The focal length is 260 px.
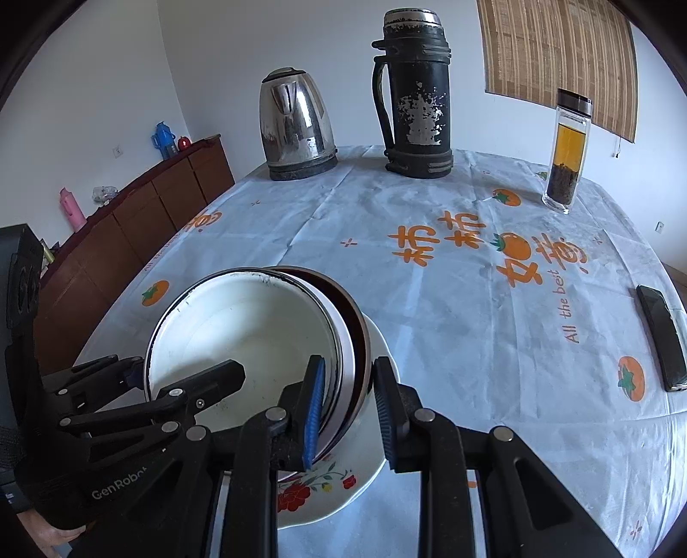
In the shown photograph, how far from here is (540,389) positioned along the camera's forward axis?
0.162m

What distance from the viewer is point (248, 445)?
62 mm

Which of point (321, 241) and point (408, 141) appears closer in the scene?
point (321, 241)

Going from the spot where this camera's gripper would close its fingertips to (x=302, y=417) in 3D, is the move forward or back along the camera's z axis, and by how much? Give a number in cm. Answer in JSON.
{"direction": "back", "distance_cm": 5.2}

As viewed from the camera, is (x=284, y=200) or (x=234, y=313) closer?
(x=234, y=313)

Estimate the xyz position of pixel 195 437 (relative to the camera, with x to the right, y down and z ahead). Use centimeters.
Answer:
(-4.6, 4.3, 6.2)

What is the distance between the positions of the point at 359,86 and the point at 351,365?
1.806 meters

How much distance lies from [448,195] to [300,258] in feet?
0.845

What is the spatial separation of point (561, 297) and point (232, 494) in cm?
31.6

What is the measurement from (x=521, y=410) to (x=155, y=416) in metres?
0.230

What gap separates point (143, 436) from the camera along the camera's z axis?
2.47 inches

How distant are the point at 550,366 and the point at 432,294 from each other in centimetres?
13.5

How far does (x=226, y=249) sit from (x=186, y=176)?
1950 mm

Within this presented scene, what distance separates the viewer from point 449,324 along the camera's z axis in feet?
0.724

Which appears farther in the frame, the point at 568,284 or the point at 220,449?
the point at 568,284

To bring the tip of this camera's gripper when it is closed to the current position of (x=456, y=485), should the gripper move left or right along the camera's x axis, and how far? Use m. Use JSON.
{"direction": "right", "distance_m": 0.025}

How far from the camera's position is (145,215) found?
1.434 meters

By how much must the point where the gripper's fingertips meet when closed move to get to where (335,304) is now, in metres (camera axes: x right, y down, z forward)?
(-0.007, -0.032, 0.006)

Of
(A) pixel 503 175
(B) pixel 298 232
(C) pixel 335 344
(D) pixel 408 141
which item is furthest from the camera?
(A) pixel 503 175

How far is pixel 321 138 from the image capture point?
48.4 cm

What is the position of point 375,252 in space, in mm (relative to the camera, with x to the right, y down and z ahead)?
(34, -50, 302)

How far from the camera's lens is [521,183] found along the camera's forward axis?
40.2 centimetres

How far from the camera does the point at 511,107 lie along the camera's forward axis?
1.058 meters

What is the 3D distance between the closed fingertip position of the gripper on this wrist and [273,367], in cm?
5.2

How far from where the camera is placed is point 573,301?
210 mm

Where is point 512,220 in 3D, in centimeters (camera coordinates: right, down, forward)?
(24.1, -10.9, 31.8)

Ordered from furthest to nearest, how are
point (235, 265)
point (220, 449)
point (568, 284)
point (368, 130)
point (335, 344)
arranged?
point (368, 130)
point (235, 265)
point (568, 284)
point (335, 344)
point (220, 449)
